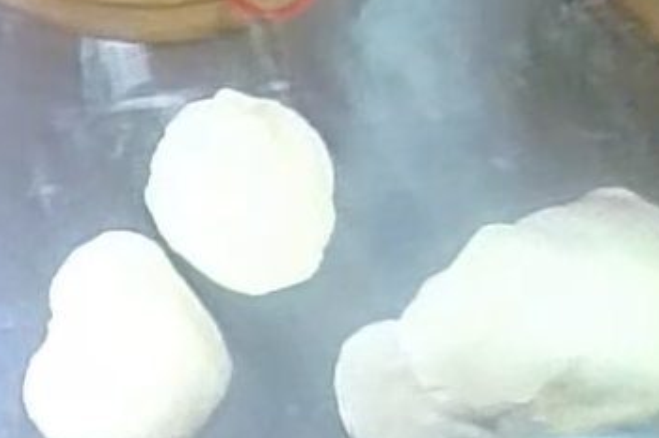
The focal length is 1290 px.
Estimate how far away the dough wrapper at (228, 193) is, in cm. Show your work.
Endpoints: (239, 92), (240, 295)
Actual size: about 7.9 cm
Size in pixels = sqrt((240 - 239)^2 + (295 - 92)^2) = 203 px
Distance from the camera = focal length * actual size / size in pixels = 1290 * 7.9 / 203 = 50.2 cm
